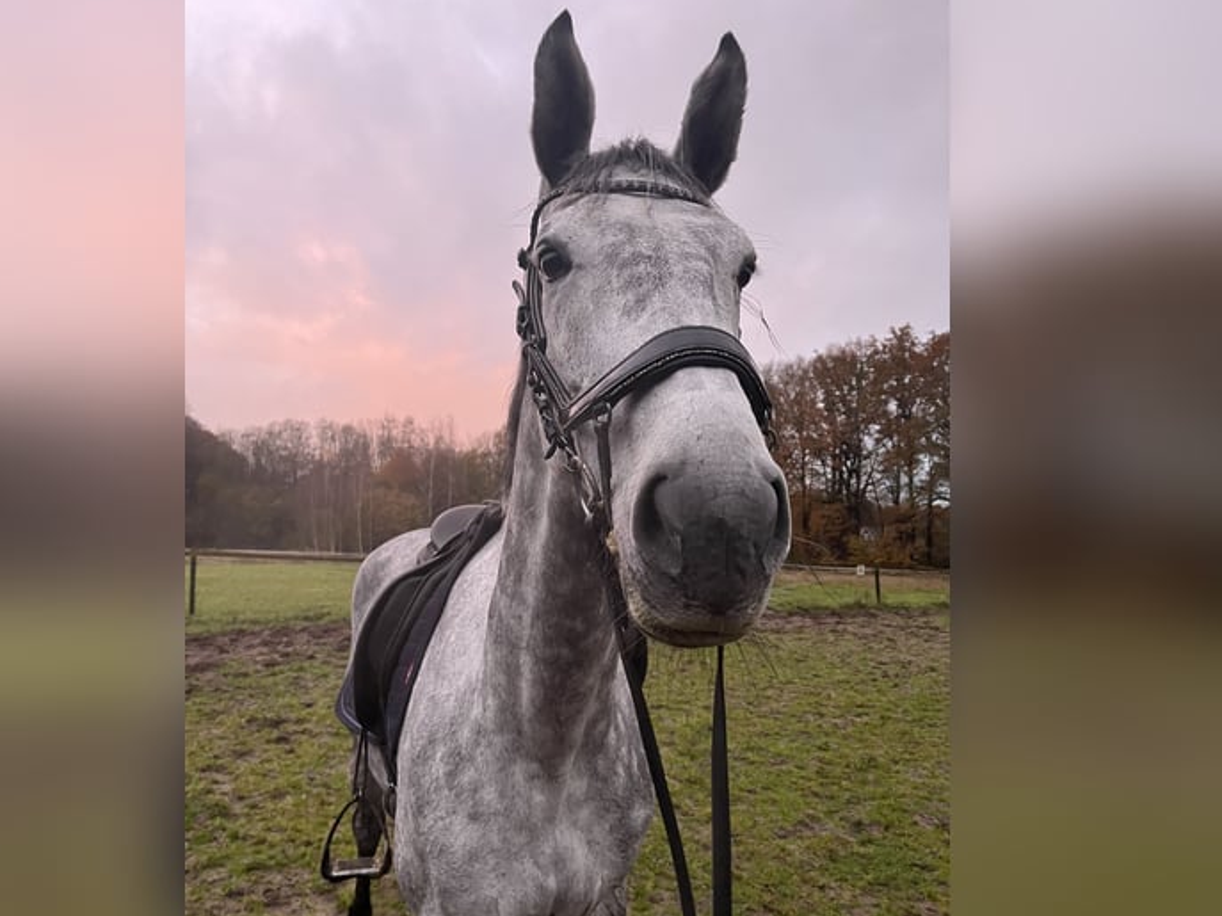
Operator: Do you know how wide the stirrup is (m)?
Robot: 0.13
